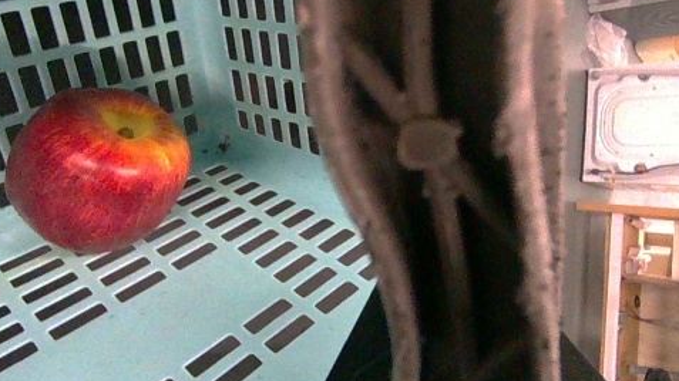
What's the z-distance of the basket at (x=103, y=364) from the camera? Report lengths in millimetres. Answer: Approximately 234 mm
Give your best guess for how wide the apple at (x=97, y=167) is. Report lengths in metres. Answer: Approximately 0.072 m
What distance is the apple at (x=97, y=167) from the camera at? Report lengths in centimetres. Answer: Approximately 24.0 cm
